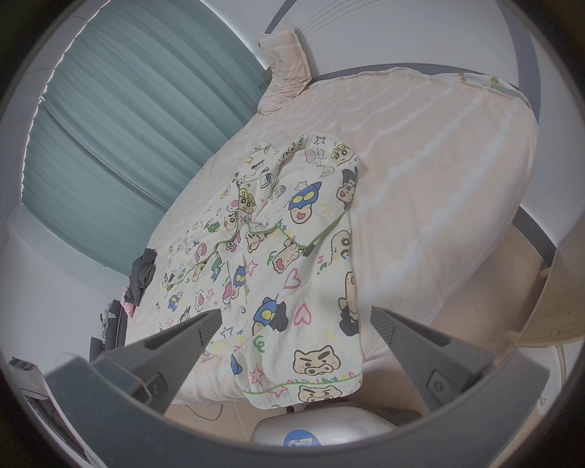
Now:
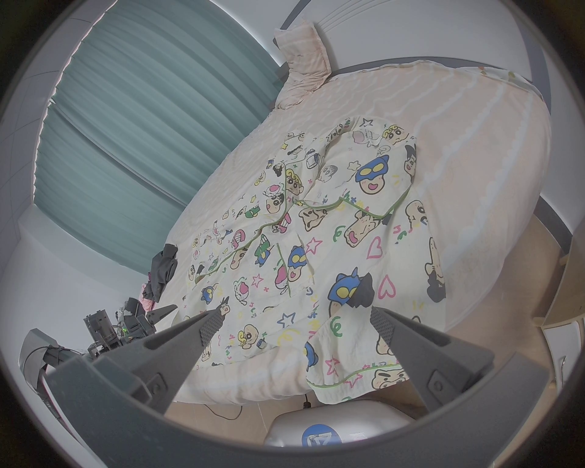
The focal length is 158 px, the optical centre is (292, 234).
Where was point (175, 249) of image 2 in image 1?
[155, 253]
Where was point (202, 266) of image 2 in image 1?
[173, 275]
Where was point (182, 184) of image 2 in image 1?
[165, 186]
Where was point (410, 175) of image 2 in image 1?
[344, 202]
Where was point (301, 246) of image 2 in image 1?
[243, 266]
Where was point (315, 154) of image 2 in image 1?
[268, 174]
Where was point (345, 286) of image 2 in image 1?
[270, 309]
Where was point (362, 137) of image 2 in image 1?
[314, 156]
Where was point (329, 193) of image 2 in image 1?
[271, 216]
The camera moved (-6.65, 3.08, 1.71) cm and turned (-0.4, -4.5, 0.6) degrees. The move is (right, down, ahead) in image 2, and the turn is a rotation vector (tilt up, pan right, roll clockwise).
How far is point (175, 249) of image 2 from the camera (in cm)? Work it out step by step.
Match in image 1: (155, 253)
Lens distortion: too large to triangulate
Depth by eye ≈ 74.7 cm
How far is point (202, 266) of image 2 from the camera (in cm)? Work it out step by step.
Match in image 1: (173, 275)
Lens distortion: too large to triangulate
Depth by eye ≈ 38.0 cm
